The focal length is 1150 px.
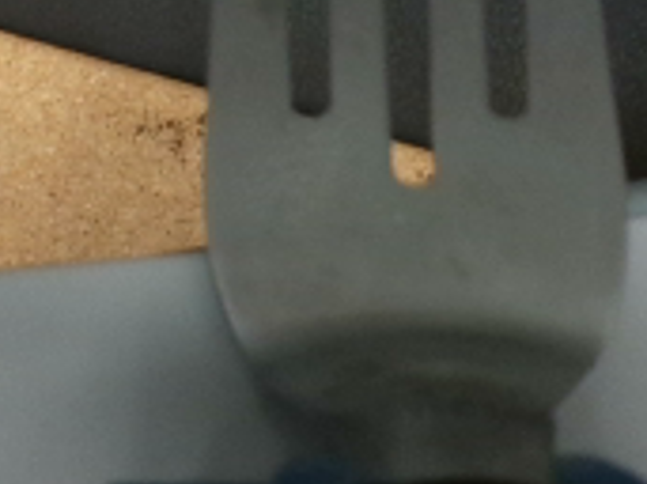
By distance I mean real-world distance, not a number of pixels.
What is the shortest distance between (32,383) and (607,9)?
0.25 meters

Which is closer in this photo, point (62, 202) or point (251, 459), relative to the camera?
point (251, 459)

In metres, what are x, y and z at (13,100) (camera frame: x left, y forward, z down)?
(0.106, 0.397, -0.049)

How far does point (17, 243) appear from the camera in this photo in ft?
1.24

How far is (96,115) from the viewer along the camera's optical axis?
1.296ft

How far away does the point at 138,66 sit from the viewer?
0.41 m

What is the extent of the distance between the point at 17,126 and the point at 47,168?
0.02 metres

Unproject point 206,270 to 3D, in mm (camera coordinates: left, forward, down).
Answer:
(11, 110, 3)

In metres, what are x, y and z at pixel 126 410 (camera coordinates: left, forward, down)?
(0.018, 0.105, 0.015)

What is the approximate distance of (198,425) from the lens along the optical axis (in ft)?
0.34

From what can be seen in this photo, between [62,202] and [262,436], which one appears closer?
[262,436]

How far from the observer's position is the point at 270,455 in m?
0.10

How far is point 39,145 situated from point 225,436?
0.30 m

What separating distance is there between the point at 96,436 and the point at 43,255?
28.1 centimetres

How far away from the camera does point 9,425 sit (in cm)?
10.4

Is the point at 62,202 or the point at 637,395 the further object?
the point at 62,202

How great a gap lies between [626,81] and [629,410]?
25.5 centimetres

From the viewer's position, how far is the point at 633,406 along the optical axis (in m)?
0.11

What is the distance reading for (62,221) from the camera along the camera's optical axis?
1.247 feet

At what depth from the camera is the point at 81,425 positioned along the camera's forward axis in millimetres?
104

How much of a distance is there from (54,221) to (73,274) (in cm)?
27.7
